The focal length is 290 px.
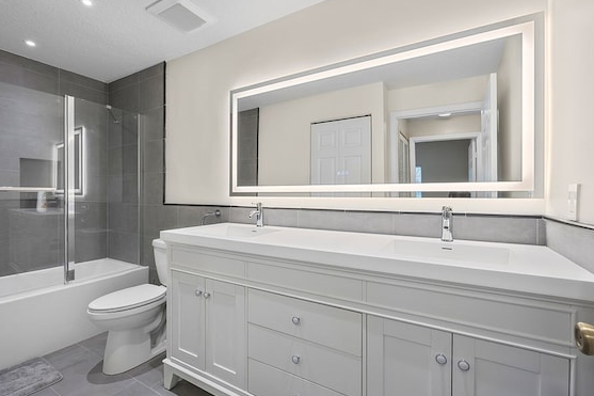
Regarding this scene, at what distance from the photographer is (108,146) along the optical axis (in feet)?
9.15

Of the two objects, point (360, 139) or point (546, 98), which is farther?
point (360, 139)

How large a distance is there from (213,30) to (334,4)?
92 centimetres

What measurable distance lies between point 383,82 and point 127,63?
2362 mm

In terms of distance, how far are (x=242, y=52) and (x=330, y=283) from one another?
72.8 inches

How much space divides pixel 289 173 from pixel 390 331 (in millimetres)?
1186

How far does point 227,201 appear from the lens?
7.43 ft

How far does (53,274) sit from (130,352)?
3.35ft

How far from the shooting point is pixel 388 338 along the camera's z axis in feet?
3.46

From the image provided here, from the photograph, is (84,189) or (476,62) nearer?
(476,62)

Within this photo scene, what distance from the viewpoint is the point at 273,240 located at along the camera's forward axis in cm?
141

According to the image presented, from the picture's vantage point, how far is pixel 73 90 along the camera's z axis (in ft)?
9.23

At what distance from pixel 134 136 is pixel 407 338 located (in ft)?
9.46

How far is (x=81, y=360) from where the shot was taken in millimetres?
1993

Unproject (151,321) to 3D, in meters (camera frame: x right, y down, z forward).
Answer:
(-1.03, 0.88, 2.03)

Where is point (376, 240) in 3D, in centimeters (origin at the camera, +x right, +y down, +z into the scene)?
(40, 21, 143)

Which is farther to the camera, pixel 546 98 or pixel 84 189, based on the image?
pixel 84 189

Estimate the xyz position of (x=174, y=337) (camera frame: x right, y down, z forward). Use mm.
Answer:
(-729, 831, 1697)

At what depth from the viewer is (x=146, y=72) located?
109 inches

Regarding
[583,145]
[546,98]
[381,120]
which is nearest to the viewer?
[583,145]

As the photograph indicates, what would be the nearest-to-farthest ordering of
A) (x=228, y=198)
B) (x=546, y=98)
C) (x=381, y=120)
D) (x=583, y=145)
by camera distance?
1. (x=583, y=145)
2. (x=546, y=98)
3. (x=381, y=120)
4. (x=228, y=198)

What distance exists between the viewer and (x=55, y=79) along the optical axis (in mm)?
2682

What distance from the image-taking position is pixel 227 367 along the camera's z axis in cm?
147
